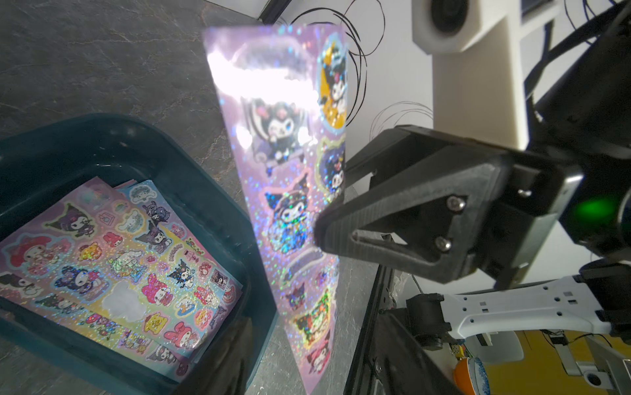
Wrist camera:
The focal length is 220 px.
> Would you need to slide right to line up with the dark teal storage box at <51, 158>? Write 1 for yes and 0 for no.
0
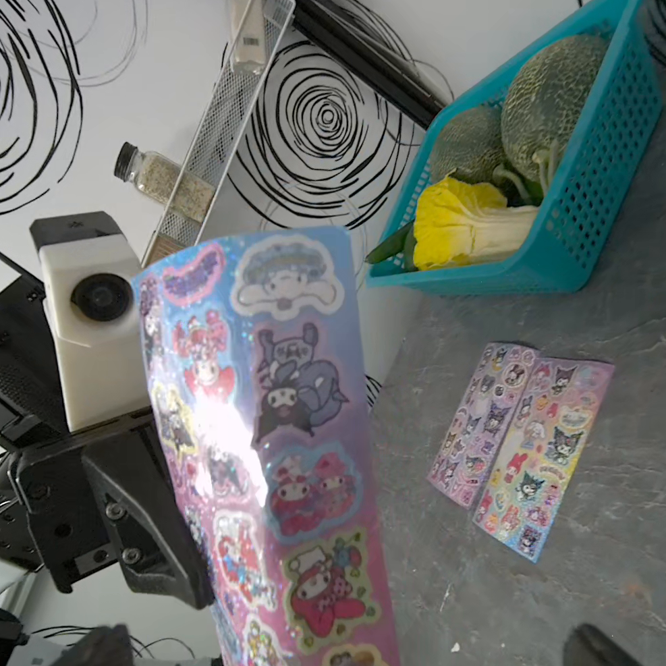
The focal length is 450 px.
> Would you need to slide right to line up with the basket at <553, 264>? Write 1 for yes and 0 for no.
1
